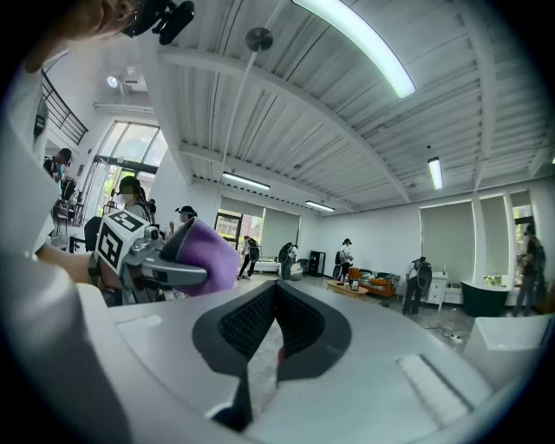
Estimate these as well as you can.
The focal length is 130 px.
<question>Where along the depth axis is the spot at (234, 127), counting from the camera?</question>
<answer>185 cm</answer>
<question>is the camera less than 200 cm away from the spot at (391, 282)</question>
<answer>No</answer>
<question>What is the depth value of the spot at (372, 193)?</question>
<answer>323 cm</answer>
<question>Estimate the distance from the camera to the spot at (336, 125).</question>
<answer>134 cm</answer>
<question>Estimate, in the real 3D scene, the distance from the spot at (380, 245) to the spot at (234, 127).</question>
<answer>486 cm</answer>
<question>How much farther off is the spot at (223, 199) than the spot at (380, 245)?</question>
<answer>106 cm</answer>
<question>I'd like the distance from the camera to the spot at (284, 191).</question>
<answer>422 cm</answer>
